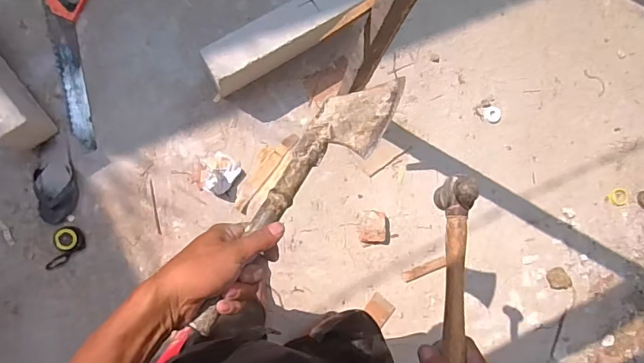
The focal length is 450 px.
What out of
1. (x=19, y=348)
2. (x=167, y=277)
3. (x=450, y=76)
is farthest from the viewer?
(x=450, y=76)

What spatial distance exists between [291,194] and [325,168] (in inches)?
34.23

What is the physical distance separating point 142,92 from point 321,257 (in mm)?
718

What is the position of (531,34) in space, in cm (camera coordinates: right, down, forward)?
(70.6, -49.3, 150.5)

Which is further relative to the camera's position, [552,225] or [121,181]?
[552,225]

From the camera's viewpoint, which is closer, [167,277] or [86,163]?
[167,277]

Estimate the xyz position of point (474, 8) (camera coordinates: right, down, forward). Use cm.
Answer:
(50.3, -57.1, 147.4)

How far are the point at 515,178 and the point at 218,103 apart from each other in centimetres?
97.0

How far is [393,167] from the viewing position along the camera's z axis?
55.18 inches

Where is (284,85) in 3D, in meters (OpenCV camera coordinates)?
(-0.113, -0.294, 1.368)

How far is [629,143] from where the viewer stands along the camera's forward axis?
1502mm

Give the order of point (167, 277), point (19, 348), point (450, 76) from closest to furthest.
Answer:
point (167, 277), point (19, 348), point (450, 76)

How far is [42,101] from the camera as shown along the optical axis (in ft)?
4.105

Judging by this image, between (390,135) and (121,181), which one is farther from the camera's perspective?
(390,135)

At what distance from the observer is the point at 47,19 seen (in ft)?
4.229

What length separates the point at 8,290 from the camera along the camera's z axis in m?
1.202

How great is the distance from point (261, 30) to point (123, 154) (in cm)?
52.9

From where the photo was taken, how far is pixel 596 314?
1425mm

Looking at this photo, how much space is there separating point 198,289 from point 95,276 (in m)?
1.001

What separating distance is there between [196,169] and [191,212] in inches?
4.98

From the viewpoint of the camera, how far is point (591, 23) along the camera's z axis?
1544 mm

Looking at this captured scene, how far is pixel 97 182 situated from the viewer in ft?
4.128

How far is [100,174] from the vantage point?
1261mm
